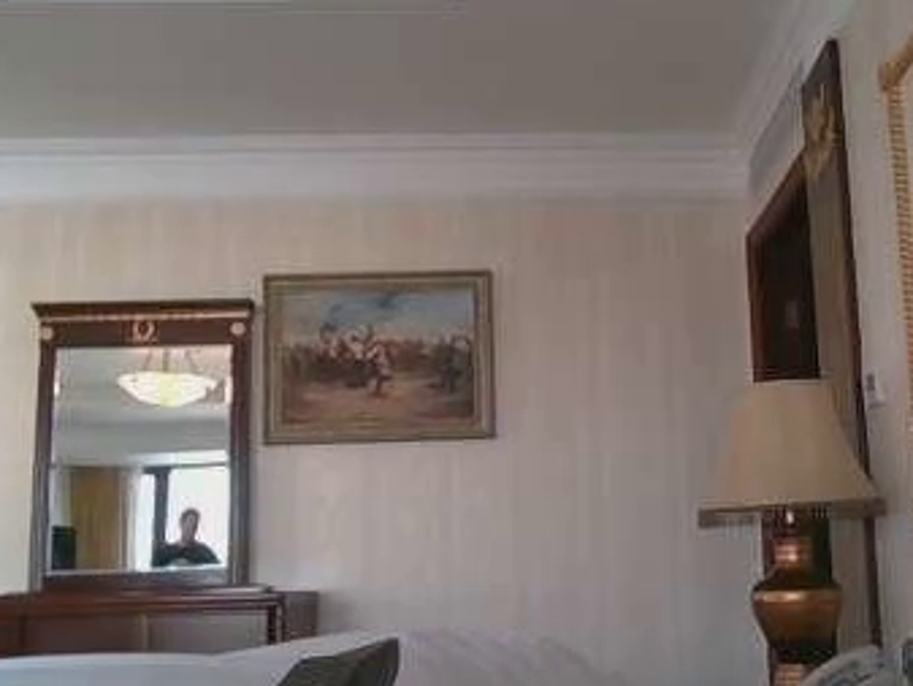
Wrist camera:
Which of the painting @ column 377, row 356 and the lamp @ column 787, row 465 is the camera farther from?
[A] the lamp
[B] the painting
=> B
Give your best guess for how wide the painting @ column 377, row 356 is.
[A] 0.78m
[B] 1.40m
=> A
